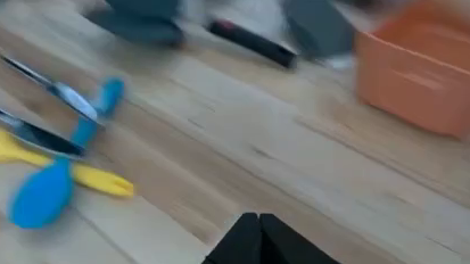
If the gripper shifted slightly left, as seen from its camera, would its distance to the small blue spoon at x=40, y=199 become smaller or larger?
smaller
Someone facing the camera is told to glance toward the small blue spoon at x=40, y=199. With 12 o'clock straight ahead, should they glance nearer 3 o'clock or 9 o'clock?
3 o'clock
